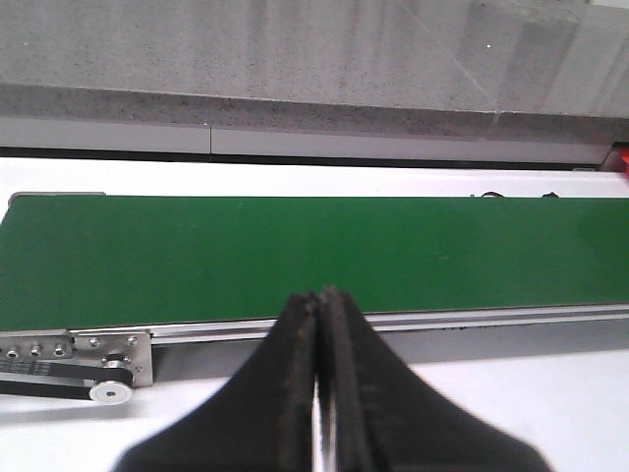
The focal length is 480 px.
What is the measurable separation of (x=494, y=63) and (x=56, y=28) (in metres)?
0.66

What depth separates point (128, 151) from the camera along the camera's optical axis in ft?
2.02

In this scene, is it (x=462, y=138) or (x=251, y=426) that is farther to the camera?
(x=462, y=138)

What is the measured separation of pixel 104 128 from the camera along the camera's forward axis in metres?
0.59

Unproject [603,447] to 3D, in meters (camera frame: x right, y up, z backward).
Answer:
(0.232, -0.188, -0.389)

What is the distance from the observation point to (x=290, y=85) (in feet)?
2.05

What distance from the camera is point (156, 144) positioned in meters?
0.61

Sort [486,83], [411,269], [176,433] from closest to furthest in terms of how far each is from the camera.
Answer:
[176,433] → [411,269] → [486,83]

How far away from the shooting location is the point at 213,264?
399 mm

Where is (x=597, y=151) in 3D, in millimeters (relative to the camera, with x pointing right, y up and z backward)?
(421, 93, -726)

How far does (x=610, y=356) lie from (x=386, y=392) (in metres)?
0.49

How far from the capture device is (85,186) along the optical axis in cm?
56.1

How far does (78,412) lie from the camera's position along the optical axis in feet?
1.18

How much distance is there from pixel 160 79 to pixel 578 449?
1.862ft

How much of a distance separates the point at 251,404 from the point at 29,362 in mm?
317

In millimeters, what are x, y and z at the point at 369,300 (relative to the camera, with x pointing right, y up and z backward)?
(43, -70, -389)

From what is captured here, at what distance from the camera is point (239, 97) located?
22.82 inches

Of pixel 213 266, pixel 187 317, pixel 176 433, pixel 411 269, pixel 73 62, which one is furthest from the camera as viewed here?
pixel 73 62

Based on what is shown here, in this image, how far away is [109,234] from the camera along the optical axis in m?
0.41

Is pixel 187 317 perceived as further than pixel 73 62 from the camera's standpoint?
No

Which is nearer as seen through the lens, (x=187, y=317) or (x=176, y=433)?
(x=176, y=433)

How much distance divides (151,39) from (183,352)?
46.6cm

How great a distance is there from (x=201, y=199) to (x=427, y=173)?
34.6 centimetres
